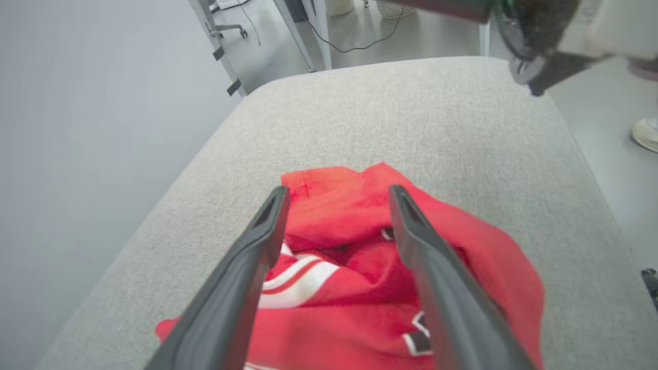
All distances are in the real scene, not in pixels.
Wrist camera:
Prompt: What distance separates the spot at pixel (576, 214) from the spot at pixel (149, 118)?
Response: I get 66.9 centimeters.

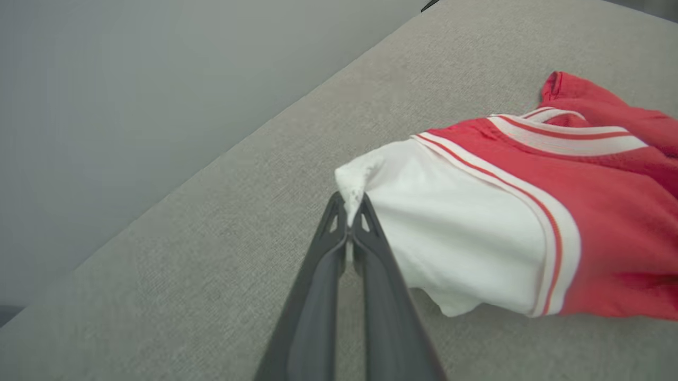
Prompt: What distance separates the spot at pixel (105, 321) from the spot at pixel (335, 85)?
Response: I get 32.6 centimeters.

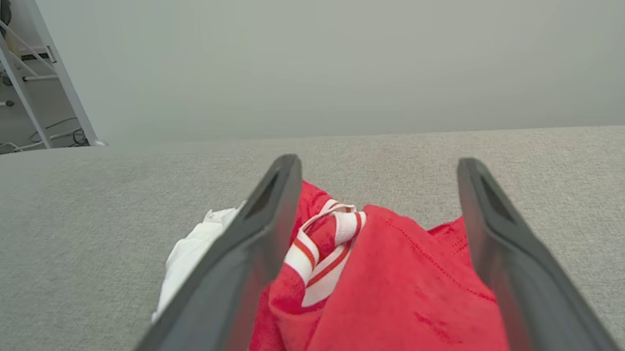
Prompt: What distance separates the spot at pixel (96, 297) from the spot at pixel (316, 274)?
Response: I get 17.8 centimeters.

